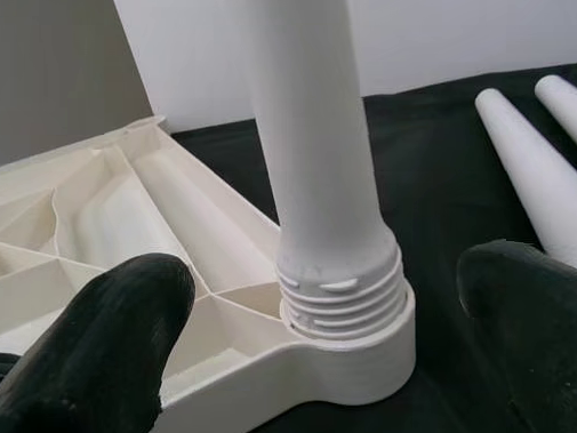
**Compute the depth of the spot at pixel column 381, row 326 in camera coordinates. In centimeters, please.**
18.1 centimeters.

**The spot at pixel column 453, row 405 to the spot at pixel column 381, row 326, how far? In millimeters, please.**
47 millimeters.

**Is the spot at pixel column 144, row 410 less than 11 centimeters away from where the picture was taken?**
Yes.

